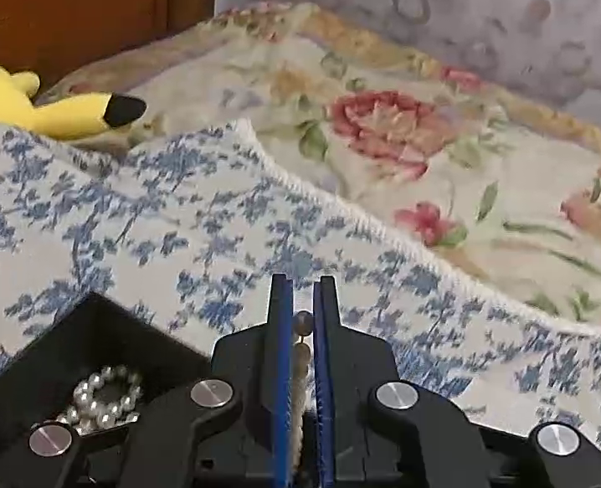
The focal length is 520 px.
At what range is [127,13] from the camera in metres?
1.10

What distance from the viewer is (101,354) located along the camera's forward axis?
0.24 m

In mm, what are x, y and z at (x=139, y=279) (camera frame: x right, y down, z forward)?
(-96, 23, 299)

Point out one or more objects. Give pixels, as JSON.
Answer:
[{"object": "pearl string", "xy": [105, 395]}]

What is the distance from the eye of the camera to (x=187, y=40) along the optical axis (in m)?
1.13

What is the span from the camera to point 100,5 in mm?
1009

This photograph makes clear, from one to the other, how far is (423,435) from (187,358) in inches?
5.76

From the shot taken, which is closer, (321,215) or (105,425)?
(105,425)

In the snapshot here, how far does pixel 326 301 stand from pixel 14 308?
232 millimetres

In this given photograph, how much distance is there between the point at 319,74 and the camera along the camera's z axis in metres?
1.12

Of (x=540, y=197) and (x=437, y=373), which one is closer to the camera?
(x=437, y=373)

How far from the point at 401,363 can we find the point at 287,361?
0.19m

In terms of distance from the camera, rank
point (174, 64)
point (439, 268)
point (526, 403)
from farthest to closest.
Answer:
point (174, 64)
point (439, 268)
point (526, 403)

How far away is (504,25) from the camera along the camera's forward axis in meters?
1.68

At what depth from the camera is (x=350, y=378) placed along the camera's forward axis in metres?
0.09

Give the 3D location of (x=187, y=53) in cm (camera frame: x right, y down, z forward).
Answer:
(-25.0, -40.9, 105.2)

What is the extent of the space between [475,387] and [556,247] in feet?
2.03

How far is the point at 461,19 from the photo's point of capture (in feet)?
5.73
